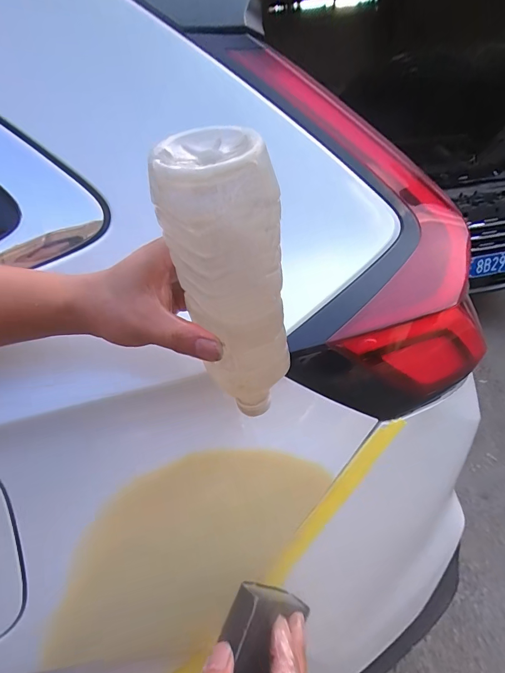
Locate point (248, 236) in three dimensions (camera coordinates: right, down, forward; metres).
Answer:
(-0.002, -0.051, 0.189)

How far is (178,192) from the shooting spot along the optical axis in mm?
177

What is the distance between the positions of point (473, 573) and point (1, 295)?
161.8cm

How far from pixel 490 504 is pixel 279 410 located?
1.576 metres

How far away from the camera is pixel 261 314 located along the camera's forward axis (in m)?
0.225

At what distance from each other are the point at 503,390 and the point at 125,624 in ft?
8.284

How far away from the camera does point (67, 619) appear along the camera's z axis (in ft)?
1.105

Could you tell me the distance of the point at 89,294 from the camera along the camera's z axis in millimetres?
259

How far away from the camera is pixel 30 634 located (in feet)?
1.062

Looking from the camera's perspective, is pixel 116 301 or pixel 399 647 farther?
pixel 399 647

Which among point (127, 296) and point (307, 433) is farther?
point (307, 433)

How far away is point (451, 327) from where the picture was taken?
0.431 metres

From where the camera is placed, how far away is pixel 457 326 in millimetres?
435

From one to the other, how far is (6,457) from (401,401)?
0.419 m

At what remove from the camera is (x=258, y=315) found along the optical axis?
0.224 meters

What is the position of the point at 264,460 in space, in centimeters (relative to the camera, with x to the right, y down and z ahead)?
(1.3, 13.1, 38.7)

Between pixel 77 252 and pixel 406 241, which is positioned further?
pixel 406 241

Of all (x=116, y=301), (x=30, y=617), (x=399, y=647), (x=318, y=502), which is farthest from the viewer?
(x=399, y=647)

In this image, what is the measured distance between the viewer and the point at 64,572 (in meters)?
0.338

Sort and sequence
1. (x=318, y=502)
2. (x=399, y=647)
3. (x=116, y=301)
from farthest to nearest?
1. (x=399, y=647)
2. (x=318, y=502)
3. (x=116, y=301)

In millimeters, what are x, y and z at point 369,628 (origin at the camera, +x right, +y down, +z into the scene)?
(173, 434, 547)

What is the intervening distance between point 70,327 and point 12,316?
0.128ft

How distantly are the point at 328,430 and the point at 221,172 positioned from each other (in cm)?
31.5
